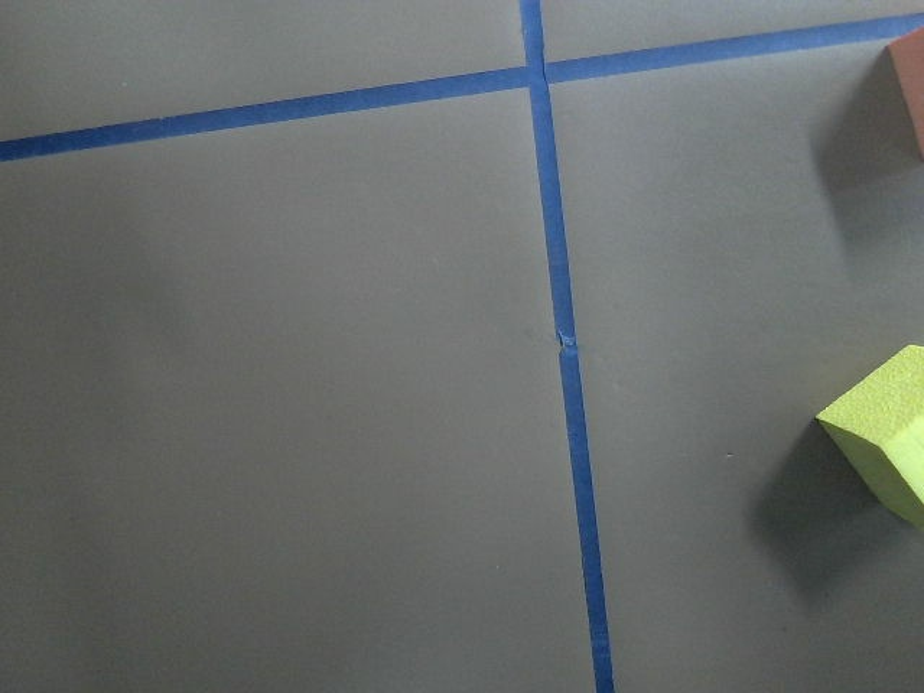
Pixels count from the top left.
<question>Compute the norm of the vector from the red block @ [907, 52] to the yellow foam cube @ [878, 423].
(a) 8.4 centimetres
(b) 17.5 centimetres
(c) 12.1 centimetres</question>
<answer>b</answer>
